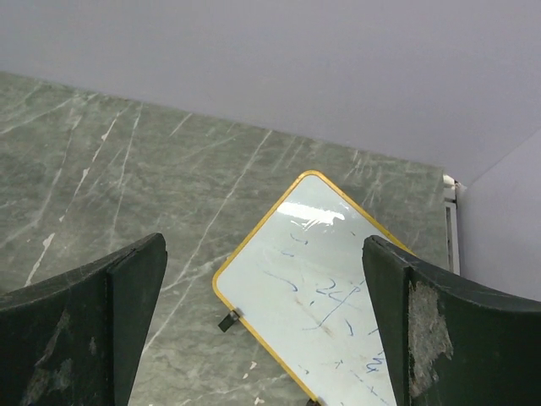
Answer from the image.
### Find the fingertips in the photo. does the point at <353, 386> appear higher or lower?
lower

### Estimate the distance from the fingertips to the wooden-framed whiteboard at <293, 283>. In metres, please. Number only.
0.278

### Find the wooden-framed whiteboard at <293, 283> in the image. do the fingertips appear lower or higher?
higher

